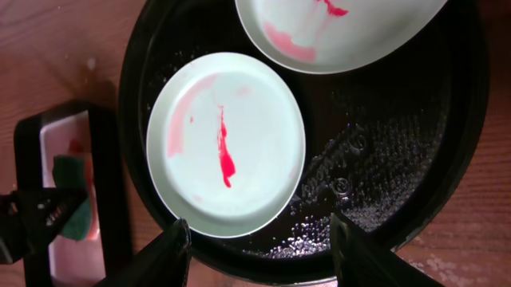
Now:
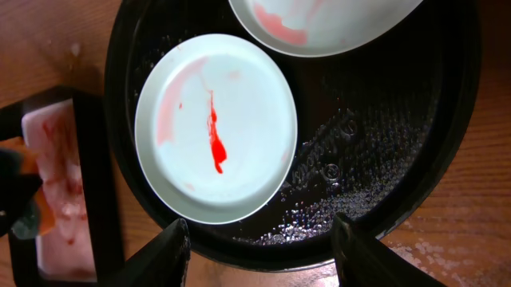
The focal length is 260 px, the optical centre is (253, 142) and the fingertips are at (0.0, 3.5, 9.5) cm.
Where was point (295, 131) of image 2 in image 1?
[303, 148]
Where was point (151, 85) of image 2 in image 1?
[163, 99]
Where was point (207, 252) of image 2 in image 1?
[216, 264]
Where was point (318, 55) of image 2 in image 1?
[328, 72]
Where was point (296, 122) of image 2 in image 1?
[304, 138]
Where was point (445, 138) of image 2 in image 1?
[455, 154]
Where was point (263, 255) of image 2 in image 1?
[273, 268]
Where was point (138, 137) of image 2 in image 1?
[149, 149]
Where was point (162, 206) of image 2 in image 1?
[172, 218]
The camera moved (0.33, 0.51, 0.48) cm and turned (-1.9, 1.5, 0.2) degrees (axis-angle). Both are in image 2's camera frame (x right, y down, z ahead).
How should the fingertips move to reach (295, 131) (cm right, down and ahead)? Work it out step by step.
In image 1: (303, 148)
Lens distortion: small
Corrected for the turn = (303, 148) rotated by (1.9, -1.5, -0.2) degrees = (296, 139)
Parallax in y = 139 - 131 = 8 px, too small to triangulate
Depth by eye ≈ 22.9 cm
Right of the camera = (x - centre x) · depth / focal length = (295 - 253) · 22.9 / 260 = 3.7 cm
Down from the camera = (y - centre y) · depth / focal length = (131 - 142) · 22.9 / 260 = -1.0 cm
From the fingertips = (right, down, depth) - fingertips = (3.7, -1.0, 22.9) - (0.0, 3.5, 9.5) = (3.7, -4.5, 13.4) cm
Between the fingers? no
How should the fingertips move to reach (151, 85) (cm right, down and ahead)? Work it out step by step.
In image 1: (163, 99)
Lens distortion: small
Corrected for the turn = (163, 99) rotated by (1.9, -1.5, -0.2) degrees = (155, 90)
Parallax in y = 90 - 85 = 5 px, too small to triangulate
Depth by eye ≈ 28.4 cm
Right of the camera = (x - centre x) · depth / focal length = (151 - 253) · 28.4 / 260 = -11.1 cm
Down from the camera = (y - centre y) · depth / focal length = (85 - 142) · 28.4 / 260 = -6.2 cm
From the fingertips = (right, down, depth) - fingertips = (-11.1, -6.2, 28.4) - (0.0, 3.5, 9.5) = (-11.1, -9.7, 18.9) cm
Between the fingers? no
